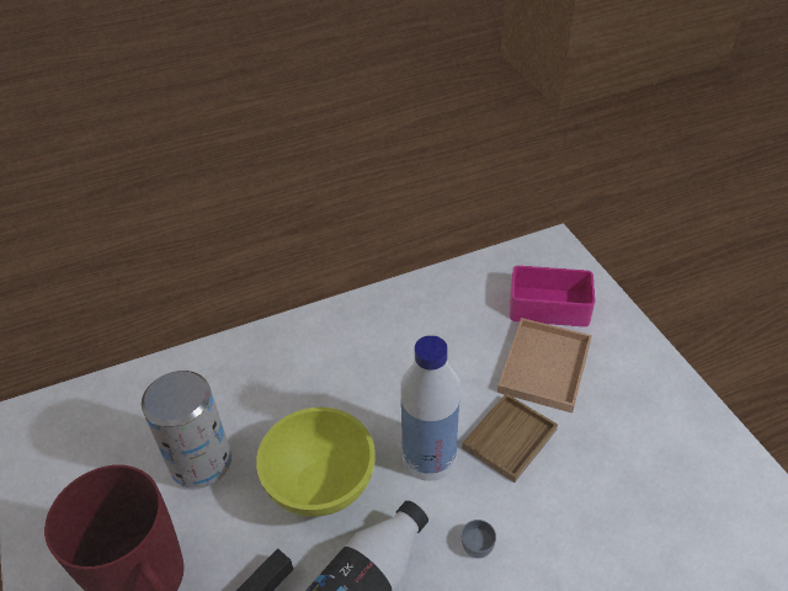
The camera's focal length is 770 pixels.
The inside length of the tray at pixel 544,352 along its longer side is 0.10 metres.
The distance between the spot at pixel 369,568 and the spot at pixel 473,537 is 0.12 metres.
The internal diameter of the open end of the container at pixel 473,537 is 0.03 metres.
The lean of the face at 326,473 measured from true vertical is 90°.
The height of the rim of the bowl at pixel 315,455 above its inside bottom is 0.05 metres.
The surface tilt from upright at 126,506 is 4°.
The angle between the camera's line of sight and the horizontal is 46°.
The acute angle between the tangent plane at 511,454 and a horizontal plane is 0°.
